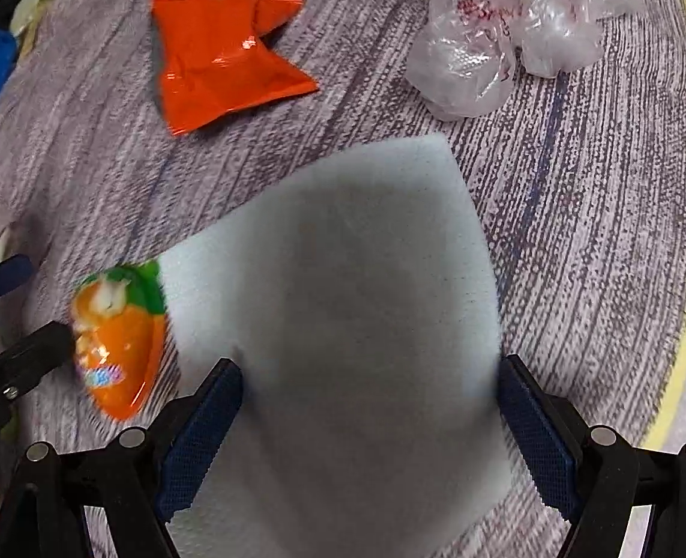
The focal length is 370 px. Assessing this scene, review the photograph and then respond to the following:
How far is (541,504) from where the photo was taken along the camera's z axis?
0.332ft

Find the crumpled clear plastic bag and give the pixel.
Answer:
(502,38)

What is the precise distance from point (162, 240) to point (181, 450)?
4.20 inches

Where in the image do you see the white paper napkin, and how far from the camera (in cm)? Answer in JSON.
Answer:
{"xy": [352, 311], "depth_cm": 12.5}

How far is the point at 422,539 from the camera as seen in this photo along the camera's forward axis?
108 millimetres

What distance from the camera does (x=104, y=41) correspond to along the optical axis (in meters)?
0.208

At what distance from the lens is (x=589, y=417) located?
103mm

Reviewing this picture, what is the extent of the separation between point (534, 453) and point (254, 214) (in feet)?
0.413

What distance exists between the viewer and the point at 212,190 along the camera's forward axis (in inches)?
5.90

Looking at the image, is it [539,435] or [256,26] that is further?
[256,26]

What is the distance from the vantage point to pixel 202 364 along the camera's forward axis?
0.135m

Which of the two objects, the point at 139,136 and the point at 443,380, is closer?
the point at 443,380

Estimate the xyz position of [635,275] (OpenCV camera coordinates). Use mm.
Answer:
(108, 0, 105)

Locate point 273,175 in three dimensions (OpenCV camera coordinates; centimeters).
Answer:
(-2.8, -4.1, 14.3)

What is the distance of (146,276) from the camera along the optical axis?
0.141m

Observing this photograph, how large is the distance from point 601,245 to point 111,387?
0.196 meters

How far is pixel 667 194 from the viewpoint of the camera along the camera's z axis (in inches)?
4.10

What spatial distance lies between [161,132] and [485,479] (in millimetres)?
212

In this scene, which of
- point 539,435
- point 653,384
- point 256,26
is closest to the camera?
point 539,435
